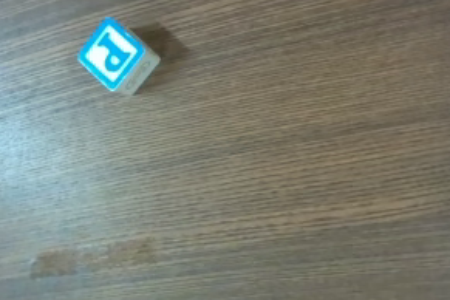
### If the image were cropped to keep only x < width / 2, would the blue-framed cube at (116, 56) be cut out?
No

### Cutting the print down the middle and keeping only the right piece, would you still have most of the blue-framed cube at (116, 56)?
No

